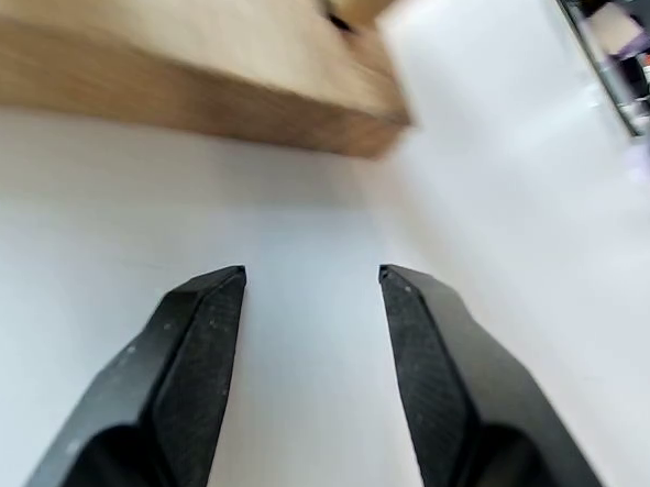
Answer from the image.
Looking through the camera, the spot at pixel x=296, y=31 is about 11.1 centimetres away.
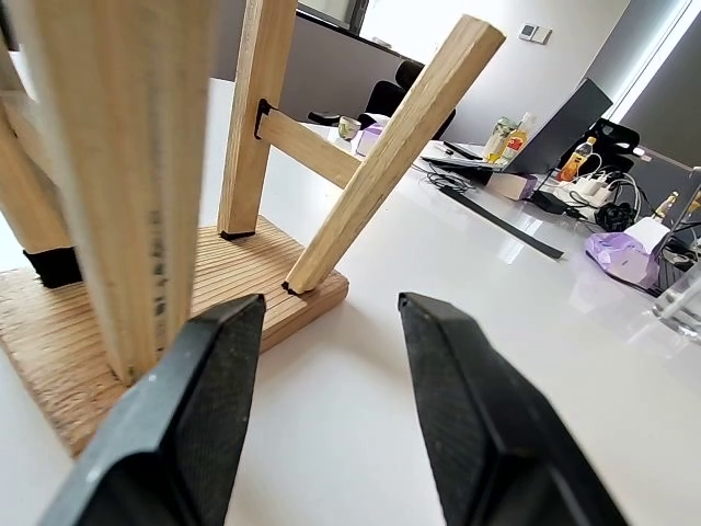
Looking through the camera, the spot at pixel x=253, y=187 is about 25.2 centimetres away.
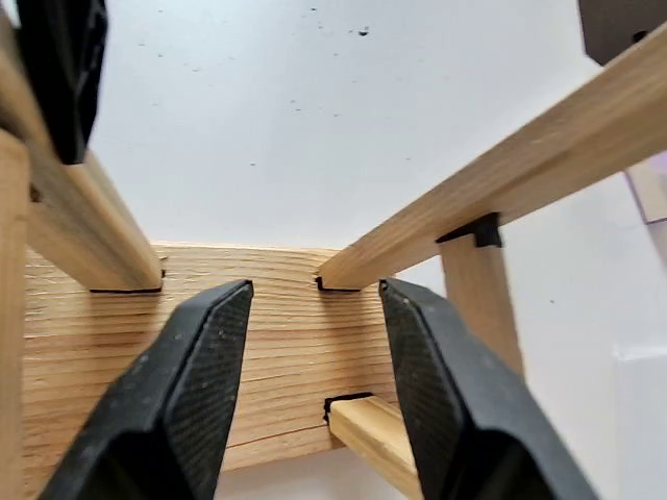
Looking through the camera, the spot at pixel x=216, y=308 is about 7.4 centimetres away.
